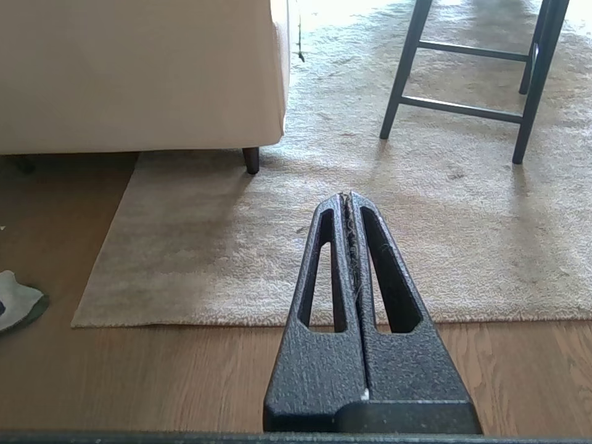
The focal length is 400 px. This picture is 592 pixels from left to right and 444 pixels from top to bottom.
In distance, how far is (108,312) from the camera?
83.8 centimetres

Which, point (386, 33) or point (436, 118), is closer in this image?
point (436, 118)

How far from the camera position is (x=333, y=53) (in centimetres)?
147.4

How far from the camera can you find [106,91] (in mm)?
836

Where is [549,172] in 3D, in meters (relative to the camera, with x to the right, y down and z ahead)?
(0.671, -0.130, 1.018)

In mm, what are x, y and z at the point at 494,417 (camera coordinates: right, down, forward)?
(340, 335, 659)

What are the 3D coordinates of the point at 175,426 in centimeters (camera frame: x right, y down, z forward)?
(-20.2, 34.3, 66.9)

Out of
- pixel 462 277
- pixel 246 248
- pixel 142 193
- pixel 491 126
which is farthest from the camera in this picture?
pixel 491 126

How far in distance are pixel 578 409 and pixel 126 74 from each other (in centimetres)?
104.5

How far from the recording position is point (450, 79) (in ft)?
4.36

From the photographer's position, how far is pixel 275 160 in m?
1.11

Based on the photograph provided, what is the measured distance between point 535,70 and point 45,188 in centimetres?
128.0

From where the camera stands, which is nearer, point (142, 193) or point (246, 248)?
point (246, 248)

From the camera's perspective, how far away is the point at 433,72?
4.450 ft

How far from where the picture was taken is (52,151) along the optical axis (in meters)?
0.96

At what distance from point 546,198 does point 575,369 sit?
1.419ft

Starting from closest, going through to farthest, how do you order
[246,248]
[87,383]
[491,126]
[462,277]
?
[87,383] < [462,277] < [246,248] < [491,126]

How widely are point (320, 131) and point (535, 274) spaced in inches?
26.88

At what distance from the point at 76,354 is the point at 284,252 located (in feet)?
1.52

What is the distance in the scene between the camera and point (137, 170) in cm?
111.4

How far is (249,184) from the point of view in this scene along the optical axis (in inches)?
41.53

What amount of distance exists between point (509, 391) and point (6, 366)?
3.103 feet
